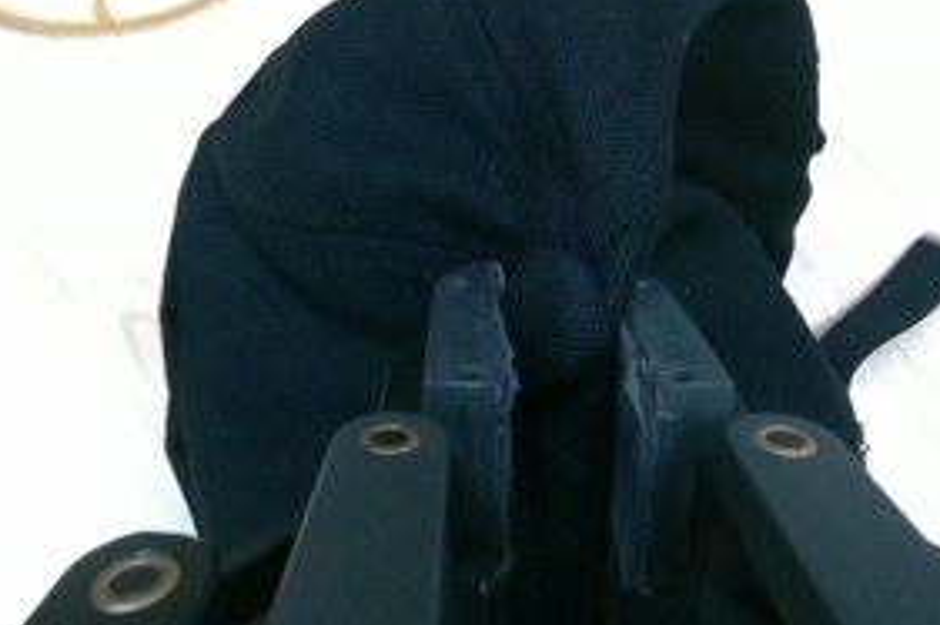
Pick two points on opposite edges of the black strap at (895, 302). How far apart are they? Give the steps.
Real size ~ 1.5 cm
Edge pixels: (877, 284), (914, 322)
Size in pixels = sqrt((914 - 877)**2 + (322 - 284)**2) = 53 px
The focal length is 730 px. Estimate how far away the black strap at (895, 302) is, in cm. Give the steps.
Depth = focal length * real size / size in pixels = 730 * 1.5 / 53 = 20.7 cm
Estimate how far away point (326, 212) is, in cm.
11.9
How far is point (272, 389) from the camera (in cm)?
13.0
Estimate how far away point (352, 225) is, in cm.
11.7
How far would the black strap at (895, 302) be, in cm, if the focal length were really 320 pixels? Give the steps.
Depth = focal length * real size / size in pixels = 320 * 1.5 / 53 = 9.1 cm
